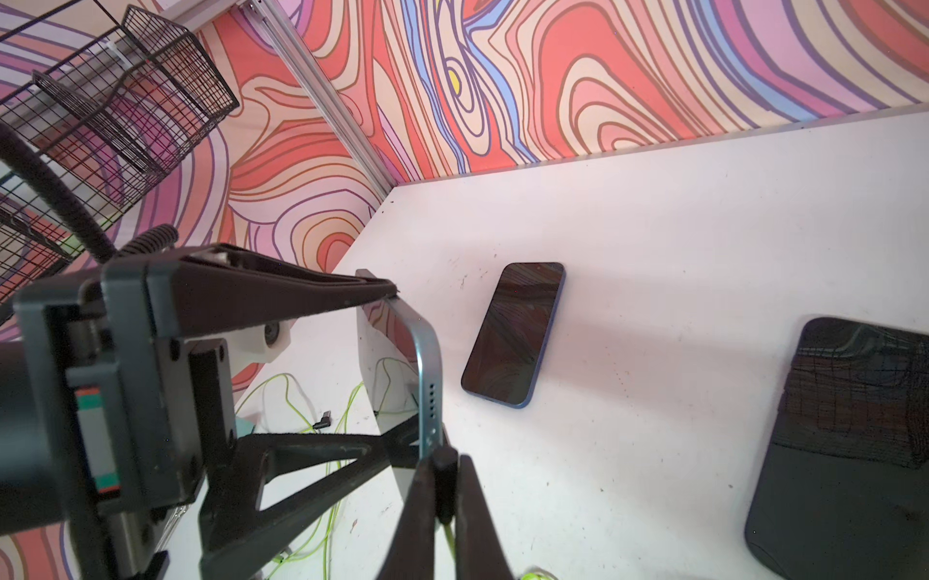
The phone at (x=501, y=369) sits 31 centimeters from the camera.
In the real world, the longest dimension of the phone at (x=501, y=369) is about 15 centimeters.
